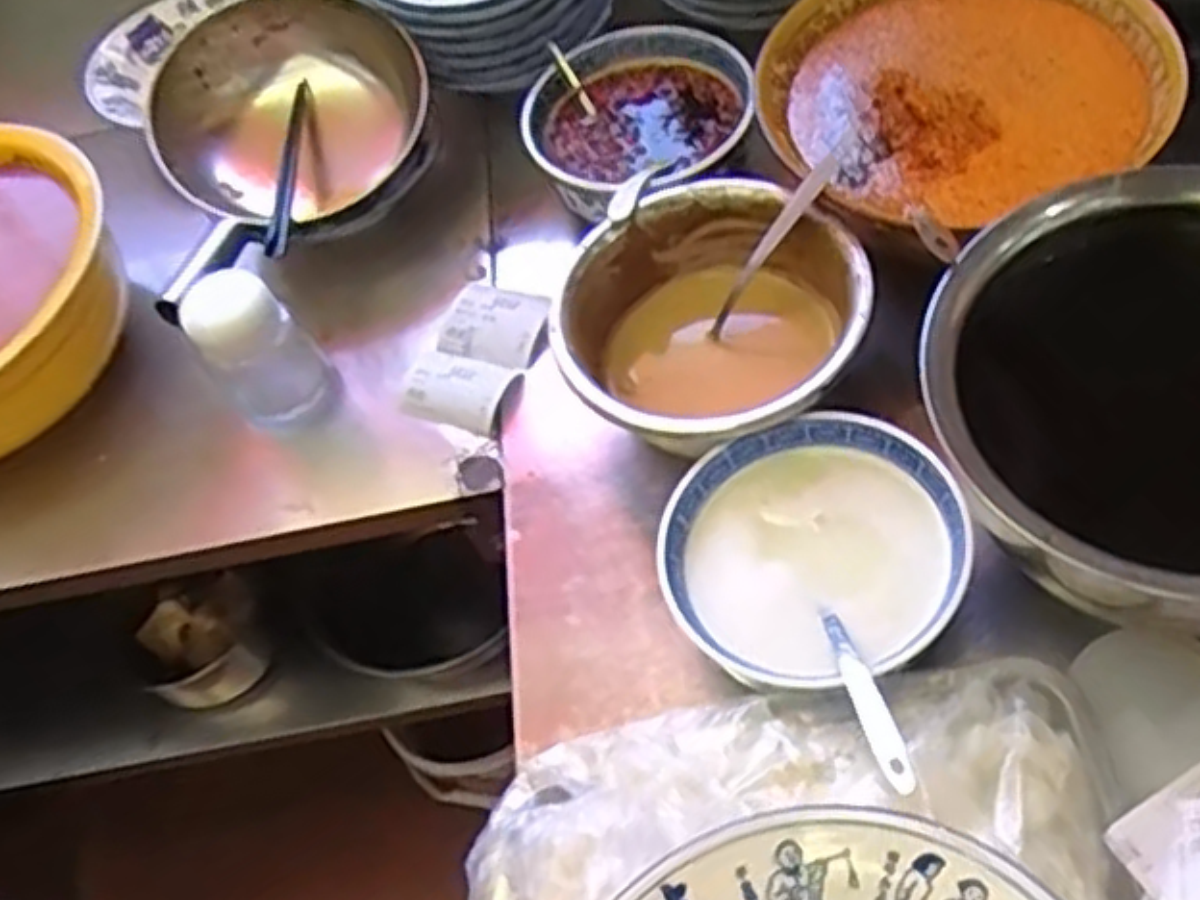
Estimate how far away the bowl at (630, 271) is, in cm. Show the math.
Endpoints: (548, 318), (872, 318)
True span ≈ 22.6 cm
Span in the image = 872 − 548 = 324 px
Focal length ≈ 1140 px
Distance from the camera = focal length × true span ÷ span in the image = 1140 × 22.6 ÷ 324 = 79.5 cm
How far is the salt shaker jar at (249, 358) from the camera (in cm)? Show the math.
Endpoints: (202, 278), (314, 421)
True span ≈ 13.5 cm
Span in the image = √((314 − 202)² + (421 − 278)²) = 182 px
Distance from the camera = focal length × true span ÷ span in the image = 1140 × 13.5 ÷ 182 = 84.6 cm
